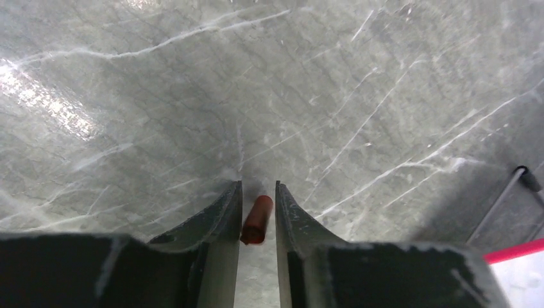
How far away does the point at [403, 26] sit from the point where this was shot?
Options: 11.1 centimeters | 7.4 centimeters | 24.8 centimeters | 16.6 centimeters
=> 16.6 centimeters
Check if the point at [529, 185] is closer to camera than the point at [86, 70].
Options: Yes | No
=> No
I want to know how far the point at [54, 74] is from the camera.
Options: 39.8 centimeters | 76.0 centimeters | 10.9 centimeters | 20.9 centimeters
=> 10.9 centimeters
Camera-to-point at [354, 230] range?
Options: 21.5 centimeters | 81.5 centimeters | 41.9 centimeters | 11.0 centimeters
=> 21.5 centimeters
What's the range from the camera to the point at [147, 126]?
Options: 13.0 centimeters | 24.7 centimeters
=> 13.0 centimeters
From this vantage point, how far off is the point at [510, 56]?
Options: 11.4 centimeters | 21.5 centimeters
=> 21.5 centimeters
